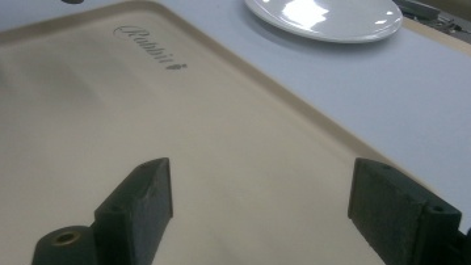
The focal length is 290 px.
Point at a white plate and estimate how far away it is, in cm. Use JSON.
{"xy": [327, 16], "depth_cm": 36.2}
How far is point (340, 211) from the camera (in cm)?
18.6
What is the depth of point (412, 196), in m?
0.074
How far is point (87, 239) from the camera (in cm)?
6.4
